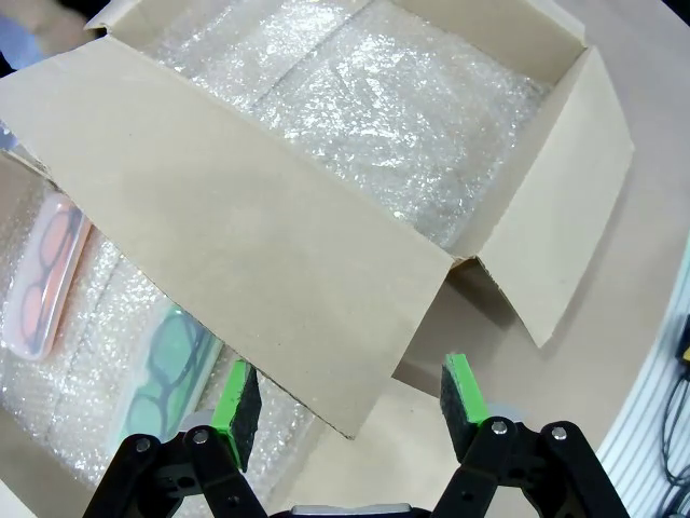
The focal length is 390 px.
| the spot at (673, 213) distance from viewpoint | 13.4in. |
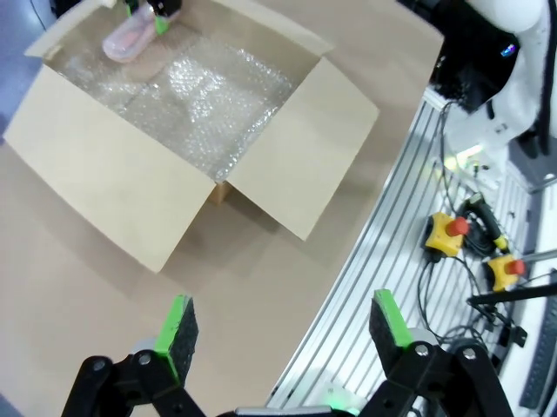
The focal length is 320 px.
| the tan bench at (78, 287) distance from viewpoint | 14.8in. |
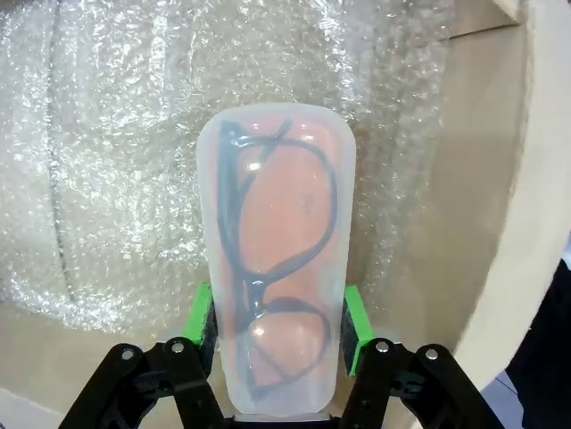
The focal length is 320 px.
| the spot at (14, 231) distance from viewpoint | 7.6in. |
